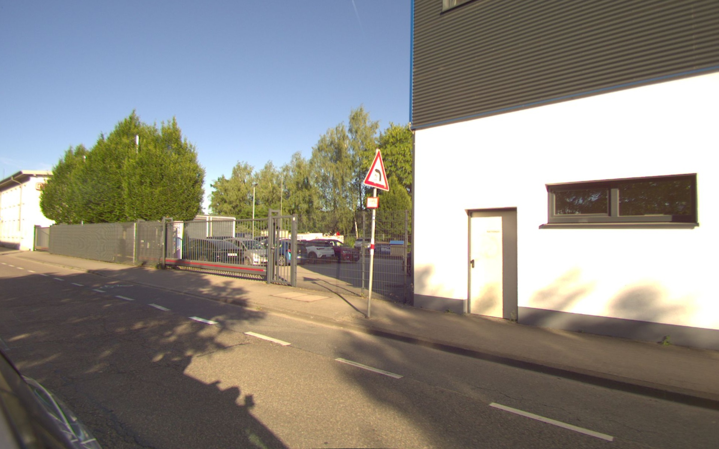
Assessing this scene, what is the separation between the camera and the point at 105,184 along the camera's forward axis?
2028 cm

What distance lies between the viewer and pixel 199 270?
17587mm

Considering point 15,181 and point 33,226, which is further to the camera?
point 15,181

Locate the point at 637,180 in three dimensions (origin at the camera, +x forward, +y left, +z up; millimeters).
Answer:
(5899, -4473, 654)

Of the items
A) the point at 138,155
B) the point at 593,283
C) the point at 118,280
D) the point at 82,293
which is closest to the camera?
the point at 593,283

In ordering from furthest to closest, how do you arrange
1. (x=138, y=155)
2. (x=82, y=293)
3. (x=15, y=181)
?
(x=15, y=181) > (x=138, y=155) > (x=82, y=293)

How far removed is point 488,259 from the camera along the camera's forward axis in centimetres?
740

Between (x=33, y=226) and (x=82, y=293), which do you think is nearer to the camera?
(x=82, y=293)

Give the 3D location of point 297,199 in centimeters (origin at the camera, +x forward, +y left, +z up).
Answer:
(5723, 867, 344)

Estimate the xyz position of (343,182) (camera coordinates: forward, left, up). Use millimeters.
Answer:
(52565, 1383, 5531)

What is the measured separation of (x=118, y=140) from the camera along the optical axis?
70.6 ft

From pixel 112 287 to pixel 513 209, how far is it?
1163 centimetres

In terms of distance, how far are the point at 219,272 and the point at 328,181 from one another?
142 ft

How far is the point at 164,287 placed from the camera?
11696 mm

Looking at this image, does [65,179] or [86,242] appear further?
[65,179]

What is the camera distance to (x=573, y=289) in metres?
6.20

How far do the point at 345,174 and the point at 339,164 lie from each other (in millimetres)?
1917

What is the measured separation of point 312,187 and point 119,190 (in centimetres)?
3449

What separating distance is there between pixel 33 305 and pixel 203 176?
40.5ft

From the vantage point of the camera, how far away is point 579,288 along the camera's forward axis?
615 cm

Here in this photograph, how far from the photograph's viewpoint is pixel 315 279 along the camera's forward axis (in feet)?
47.1

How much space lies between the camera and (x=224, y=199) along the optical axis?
66.9 metres

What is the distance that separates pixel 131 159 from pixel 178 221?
5643 millimetres
